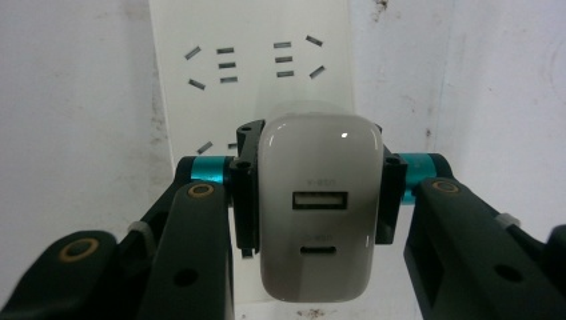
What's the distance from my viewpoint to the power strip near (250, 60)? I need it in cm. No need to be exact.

It's 13 centimetres away.

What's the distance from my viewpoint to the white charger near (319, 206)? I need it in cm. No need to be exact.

It's 8 centimetres away.

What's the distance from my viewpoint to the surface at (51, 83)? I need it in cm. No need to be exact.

It's 15 centimetres away.

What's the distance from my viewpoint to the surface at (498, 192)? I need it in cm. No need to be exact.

It's 17 centimetres away.

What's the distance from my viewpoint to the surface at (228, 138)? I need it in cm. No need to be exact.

It's 13 centimetres away.

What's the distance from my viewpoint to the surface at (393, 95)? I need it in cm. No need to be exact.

It's 16 centimetres away.

